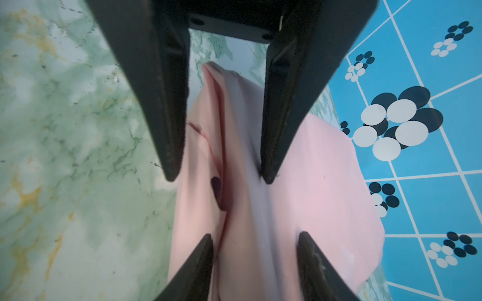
Query: Test item: indicate whether the paper seen at column 313, row 182 is located left or right of the gripper. Answer in a sentence.
Result: To reach the paper seen at column 313, row 182, the hand has to go right.
Query: How far ahead of the fingertips, along the approach axis, is the paper seen at column 313, row 182? Answer in a sentence.
Result: The approach-axis offset between the TCP and the paper seen at column 313, row 182 is 0.046 m.
